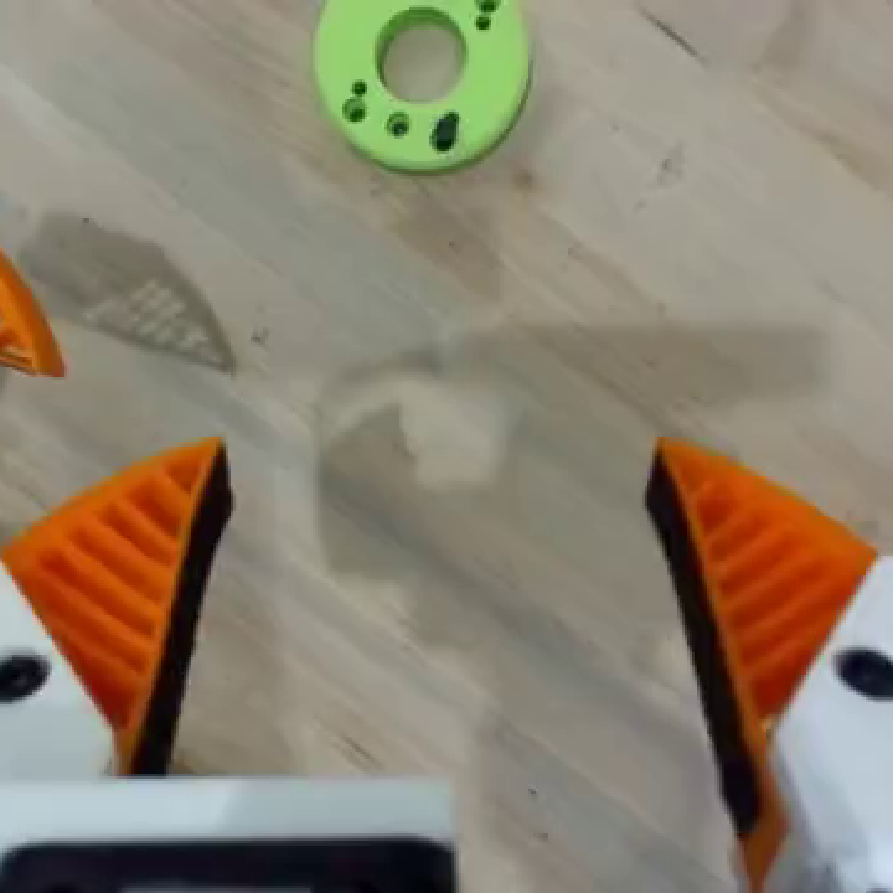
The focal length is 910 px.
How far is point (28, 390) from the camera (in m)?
0.415
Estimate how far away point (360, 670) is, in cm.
42.1
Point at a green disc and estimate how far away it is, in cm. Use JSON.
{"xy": [435, 135], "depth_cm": 37.6}
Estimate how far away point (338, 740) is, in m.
0.425
